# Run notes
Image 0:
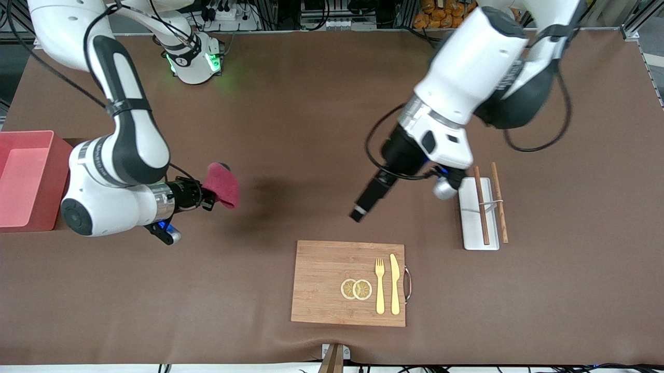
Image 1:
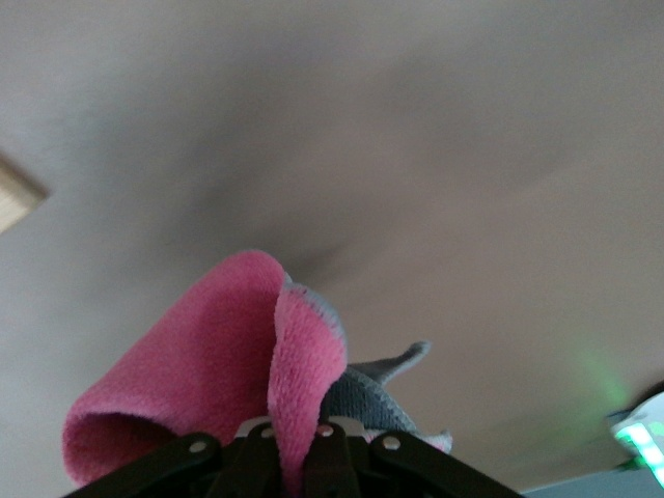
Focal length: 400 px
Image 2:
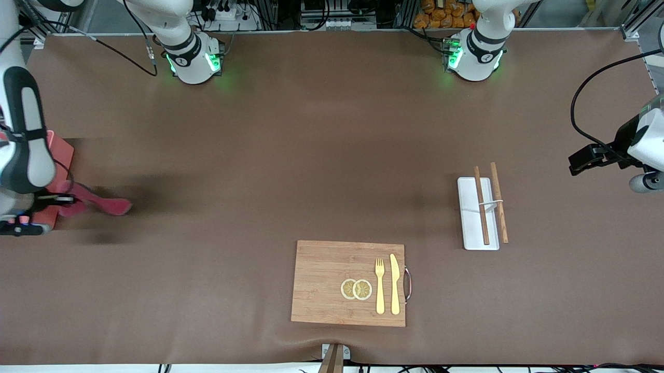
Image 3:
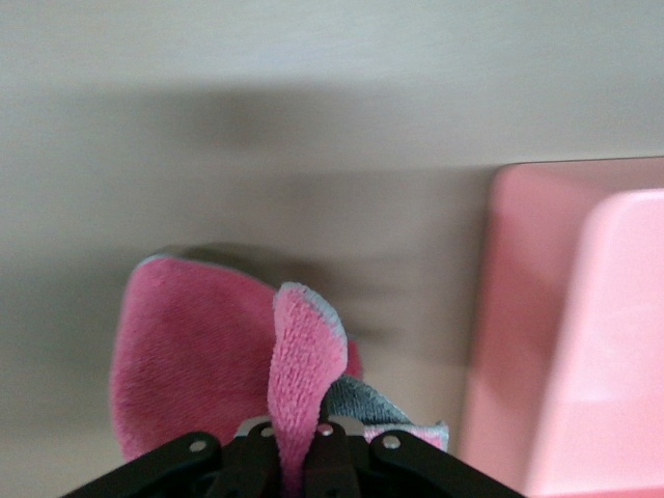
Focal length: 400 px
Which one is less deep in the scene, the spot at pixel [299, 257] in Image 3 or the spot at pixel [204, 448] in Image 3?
spot at pixel [204, 448] in Image 3
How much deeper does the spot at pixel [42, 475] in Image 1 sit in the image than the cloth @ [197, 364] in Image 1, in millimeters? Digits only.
484
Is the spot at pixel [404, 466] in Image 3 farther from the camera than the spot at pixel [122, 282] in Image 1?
no
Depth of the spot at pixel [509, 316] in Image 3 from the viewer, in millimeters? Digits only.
222
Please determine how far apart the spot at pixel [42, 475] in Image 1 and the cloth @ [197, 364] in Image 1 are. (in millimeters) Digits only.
717
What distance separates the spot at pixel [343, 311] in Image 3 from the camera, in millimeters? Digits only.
273
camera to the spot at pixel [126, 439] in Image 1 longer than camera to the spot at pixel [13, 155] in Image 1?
no
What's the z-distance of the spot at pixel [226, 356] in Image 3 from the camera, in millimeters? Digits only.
197
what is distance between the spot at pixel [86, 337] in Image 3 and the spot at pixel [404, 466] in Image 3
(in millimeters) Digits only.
248
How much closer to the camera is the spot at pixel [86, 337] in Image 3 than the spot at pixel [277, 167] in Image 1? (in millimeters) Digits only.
51
